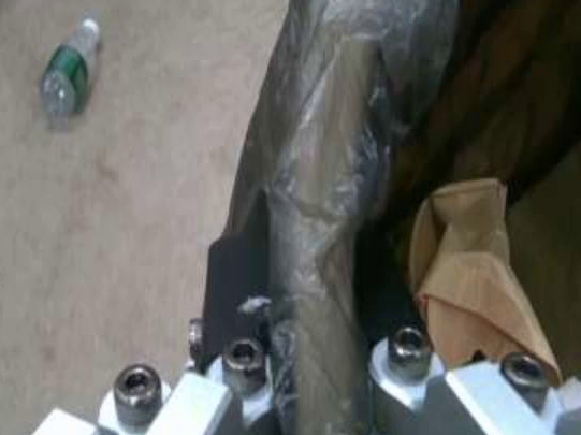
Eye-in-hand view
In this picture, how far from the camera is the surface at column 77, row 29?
It's 35.0 inches away.
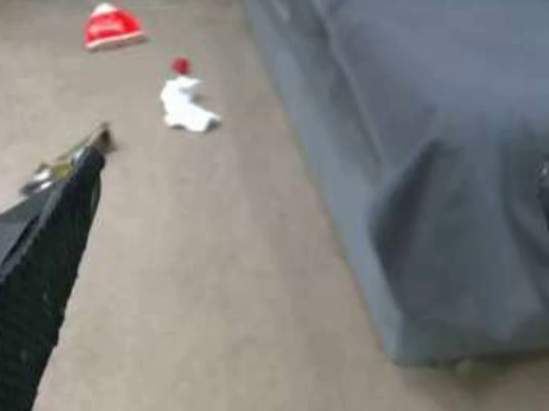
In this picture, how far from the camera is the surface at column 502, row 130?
It's 19.6 inches away.
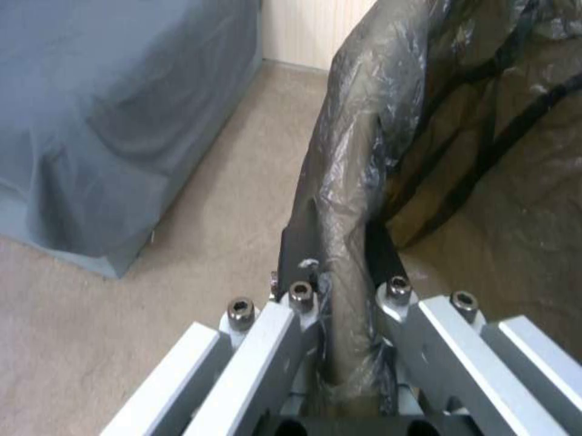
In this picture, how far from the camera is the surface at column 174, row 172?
It's 23.7 inches away.
